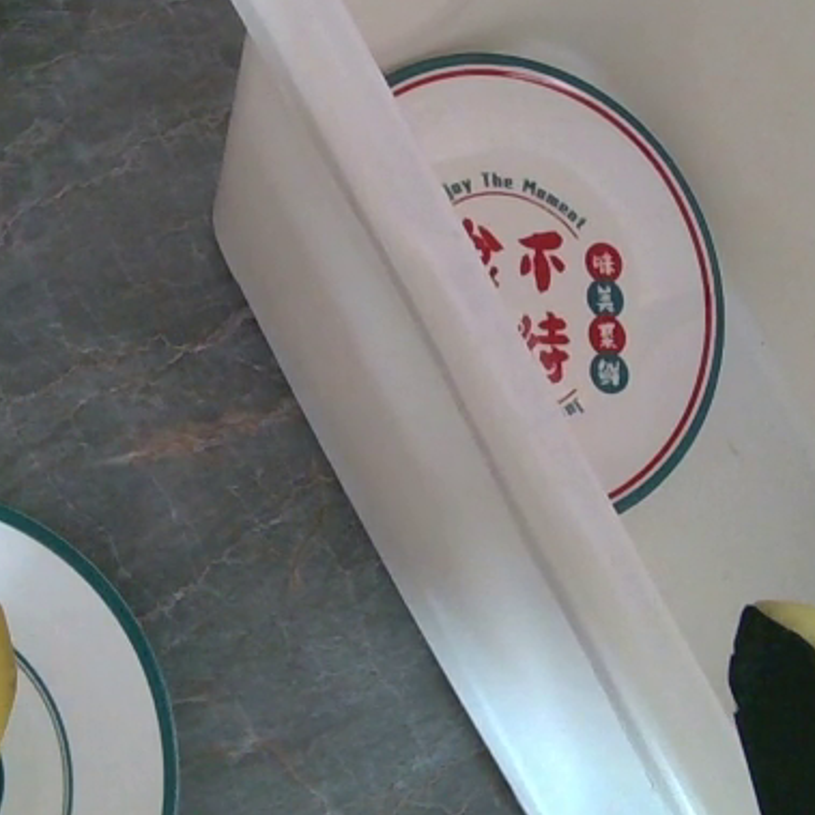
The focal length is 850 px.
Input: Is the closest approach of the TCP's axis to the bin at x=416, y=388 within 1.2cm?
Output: no
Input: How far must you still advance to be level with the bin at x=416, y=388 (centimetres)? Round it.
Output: roughly 10cm
